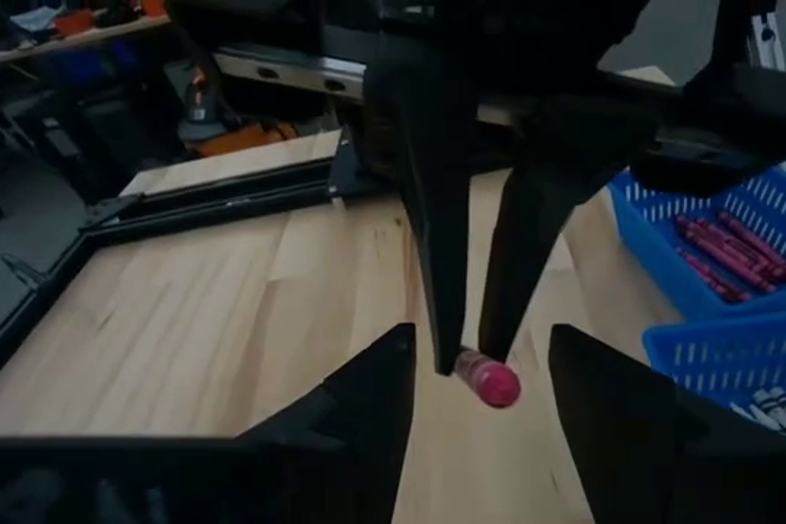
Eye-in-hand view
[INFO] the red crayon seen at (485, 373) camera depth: 4in.
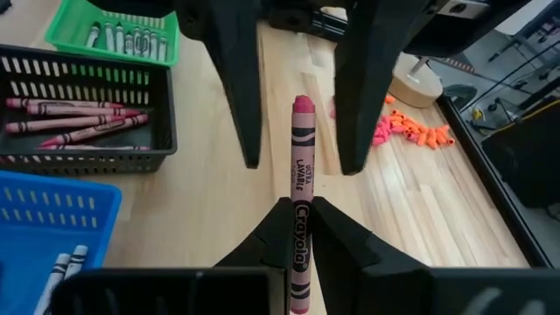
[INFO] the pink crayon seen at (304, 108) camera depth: 4in.
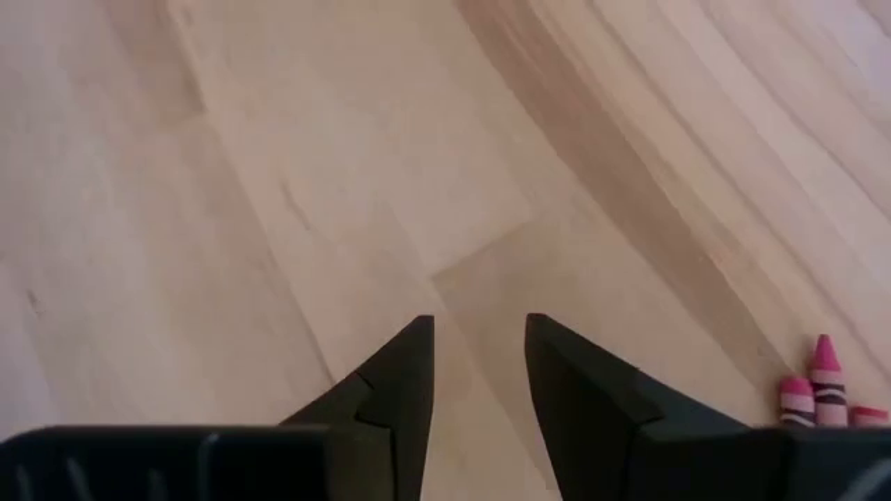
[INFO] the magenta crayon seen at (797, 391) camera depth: 6in.
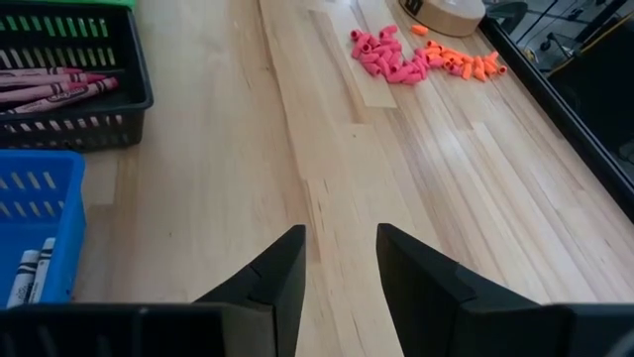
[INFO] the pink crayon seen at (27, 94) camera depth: 9in.
